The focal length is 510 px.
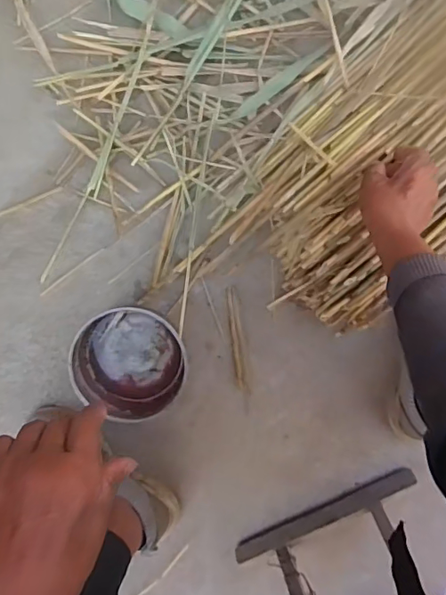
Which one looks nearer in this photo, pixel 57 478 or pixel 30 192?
pixel 57 478

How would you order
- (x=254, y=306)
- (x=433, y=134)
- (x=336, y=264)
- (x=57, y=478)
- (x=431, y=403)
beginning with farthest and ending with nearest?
1. (x=254, y=306)
2. (x=336, y=264)
3. (x=433, y=134)
4. (x=431, y=403)
5. (x=57, y=478)

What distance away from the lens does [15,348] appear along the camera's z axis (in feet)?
2.608

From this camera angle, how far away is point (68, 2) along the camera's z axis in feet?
2.180

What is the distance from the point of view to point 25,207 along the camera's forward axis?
0.755 m

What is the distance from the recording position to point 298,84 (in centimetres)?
65.3

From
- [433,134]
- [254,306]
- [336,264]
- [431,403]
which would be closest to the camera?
[431,403]

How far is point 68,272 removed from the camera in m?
0.759

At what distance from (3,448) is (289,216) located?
0.448m

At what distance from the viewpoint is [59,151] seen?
28.61 inches

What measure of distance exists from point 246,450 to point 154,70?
58.0 centimetres

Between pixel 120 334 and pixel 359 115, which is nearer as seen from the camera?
pixel 359 115

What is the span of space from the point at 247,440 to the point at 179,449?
0.110 m

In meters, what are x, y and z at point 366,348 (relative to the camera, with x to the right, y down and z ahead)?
(0.213, 0.075, 0.769)

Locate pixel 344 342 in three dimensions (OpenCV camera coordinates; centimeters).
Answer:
(18.1, 6.6, 77.1)

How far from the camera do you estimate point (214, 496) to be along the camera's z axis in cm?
82.7

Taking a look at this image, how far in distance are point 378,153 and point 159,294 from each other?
363 mm

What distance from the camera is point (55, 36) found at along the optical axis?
67.8 centimetres

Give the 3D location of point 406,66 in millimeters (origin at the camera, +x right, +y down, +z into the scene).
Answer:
(227, -286, 623)

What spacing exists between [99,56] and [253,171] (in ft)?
0.899

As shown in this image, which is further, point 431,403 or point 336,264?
point 336,264

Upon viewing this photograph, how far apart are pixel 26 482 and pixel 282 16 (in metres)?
0.634

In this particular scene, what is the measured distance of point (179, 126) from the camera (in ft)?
2.288
